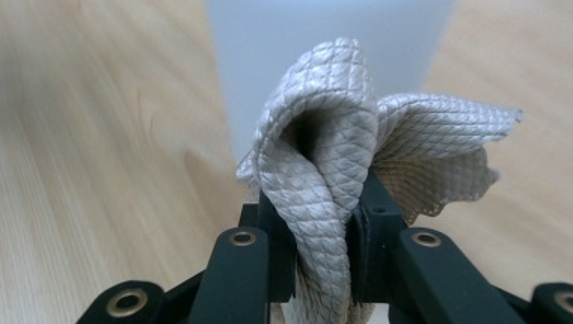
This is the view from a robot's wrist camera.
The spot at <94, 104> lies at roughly 22.4 cm from the camera.
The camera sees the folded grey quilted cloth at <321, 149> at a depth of 8.1 cm.
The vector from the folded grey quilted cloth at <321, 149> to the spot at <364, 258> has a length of 2.7 cm.
